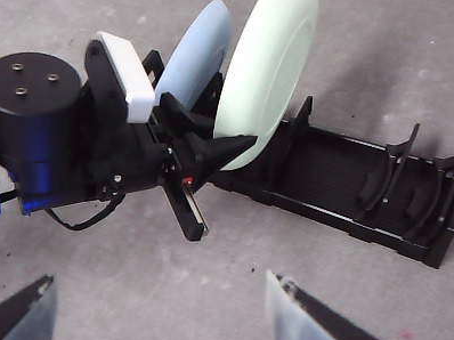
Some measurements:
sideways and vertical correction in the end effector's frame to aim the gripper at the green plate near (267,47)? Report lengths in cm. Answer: Right 7.3 centimetres and up 3.2 centimetres.
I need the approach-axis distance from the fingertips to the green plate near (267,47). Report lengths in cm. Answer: About 28.2 centimetres.
